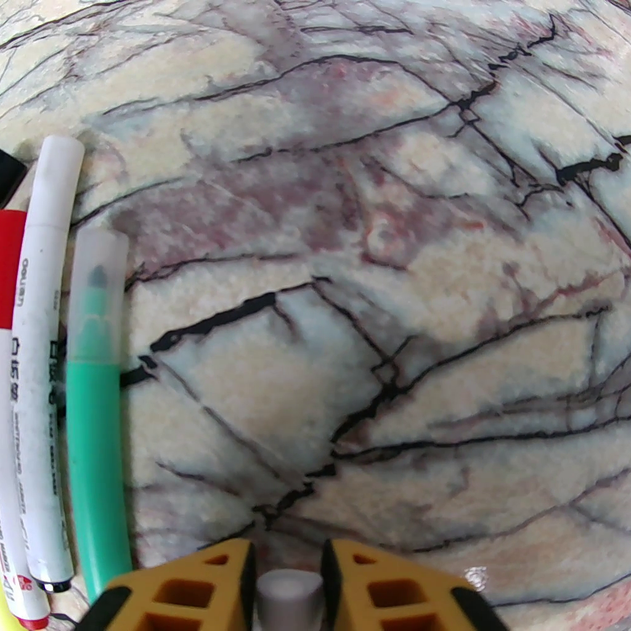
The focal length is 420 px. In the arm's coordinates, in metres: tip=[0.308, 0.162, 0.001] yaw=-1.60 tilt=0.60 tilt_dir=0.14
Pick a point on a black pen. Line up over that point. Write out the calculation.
Black pen: pixel (2, 174)
Spot straight below the gripper: (305, 517)
Error right in the image ≈ -0.107 m
Error up in the image ≈ 0.104 m
Image right, in the arm's axes = (cos(yaw), sin(yaw)) = (cos(-1.60), sin(-1.60)) = (-0.029, -1.000)
Image up, in the arm's axes = (-sin(yaw), cos(yaw)) = (1.000, -0.029)
Move = error right × image right + error up × image up = -0.107 × (-0.029, -1.000) + 0.104 × (1.000, -0.029) = (0.107, 0.104) m
New position = tip + move = (0.308, 0.162) + (0.107, 0.104) = (0.415, 0.266) m
Distance to move = √(0.107² + 0.104²) = 0.149 m
Lined up before moving (within 0.02 m)? 0.149 ≥ 0.02, so no
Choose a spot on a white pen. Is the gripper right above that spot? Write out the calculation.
White pen: pixel (35, 314)
Spot straight below the gripper: (305, 517)
Error right in the image ≈ -0.074 m
Error up in the image ≈ 0.052 m
Image right, in the arm's axes = (cos(yaw), sin(yaw)) = (cos(-1.60), sin(-1.60)) = (-0.029, -1.000)
Image up, in the arm's axes = (-sin(yaw), cos(yaw)) = (1.000, -0.029)
Move = error right × image right + error up × image up = -0.074 × (-0.029, -1.000) + 0.052 × (1.000, -0.029) = (0.054, 0.072) m
New position = tip + move = (0.308, 0.162) + (0.054, 0.072) = (0.362, 0.234) m
Distance to move = √(0.054² + 0.072²) = 0.090 m
Lined up (within 0.02 m)? 0.090 ≥ 0.02, so no
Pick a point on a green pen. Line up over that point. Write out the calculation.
Green pen: pixel (101, 251)
Spot straight below the gripper: (305, 517)
Error right in the image ≈ -0.055 m
Error up in the image ≈ 0.069 m
Image right, in the arm's axes = (cos(yaw), sin(yaw)) = (cos(-1.60), sin(-1.60)) = (-0.029, -1.000)
Image up, in the arm's axes = (-sin(yaw), cos(yaw)) = (1.000, -0.029)
Move = error right × image right + error up × image up = -0.055 × (-0.029, -1.000) + 0.069 × (1.000, -0.029) = (0.071, 0.053) m
New position = tip + move = (0.308, 0.162) + (0.071, 0.053) = (0.379, 0.215) m
Distance to move = √(0.071² + 0.053²) = 0.089 m
Lined up before moving (within 0.02 m)? 0.089 ≥ 0.02, so no
